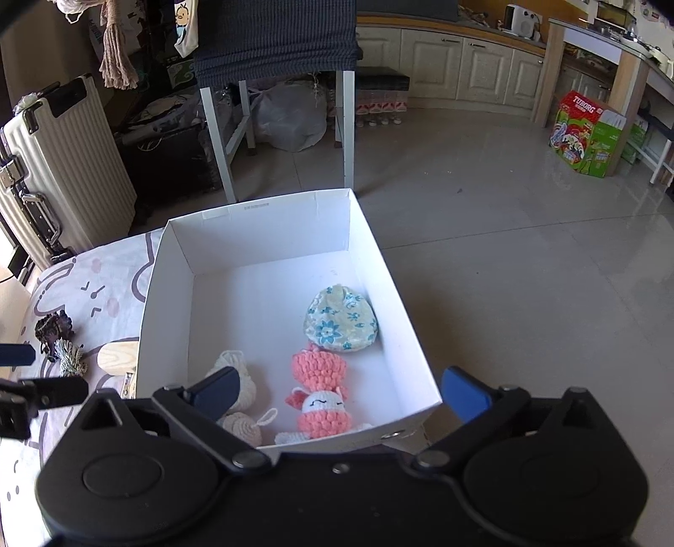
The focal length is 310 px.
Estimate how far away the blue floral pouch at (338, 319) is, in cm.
38.8
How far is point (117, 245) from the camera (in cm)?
50.7
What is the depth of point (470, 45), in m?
1.120
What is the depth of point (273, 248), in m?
0.461
